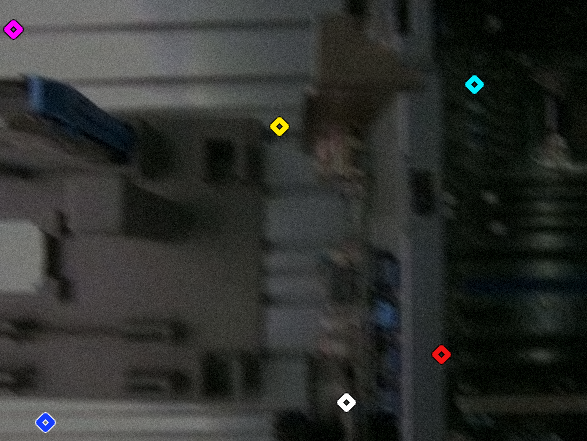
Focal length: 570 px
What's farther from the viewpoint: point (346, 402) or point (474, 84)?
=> point (474, 84)
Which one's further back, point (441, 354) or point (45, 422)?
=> point (45, 422)
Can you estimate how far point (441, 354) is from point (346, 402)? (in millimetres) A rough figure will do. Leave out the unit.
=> 112
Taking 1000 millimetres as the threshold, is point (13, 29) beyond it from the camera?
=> no
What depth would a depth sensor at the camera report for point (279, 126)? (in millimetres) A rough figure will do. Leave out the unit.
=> 414
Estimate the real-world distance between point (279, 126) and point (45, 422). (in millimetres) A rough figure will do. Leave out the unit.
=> 278
